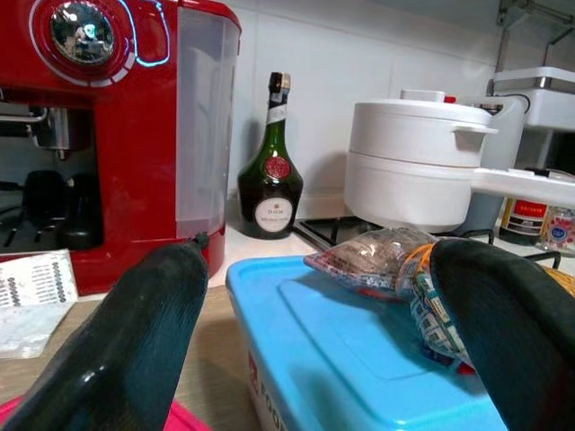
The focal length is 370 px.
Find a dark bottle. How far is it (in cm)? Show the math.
Position in the image: (270, 183)
Edge pixels: (270, 79), (270, 238)
Size in pixels = 238 - 79 = 159 px
True size ≈ 23.2 cm
Distance = focal length × true size / size in pixels = 370 × 23.2 / 159 = 54.0 cm
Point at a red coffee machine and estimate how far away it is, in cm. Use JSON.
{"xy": [117, 87], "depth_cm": 31.6}
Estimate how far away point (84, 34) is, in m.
0.285
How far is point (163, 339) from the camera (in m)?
0.069
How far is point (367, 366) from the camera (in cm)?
16.4
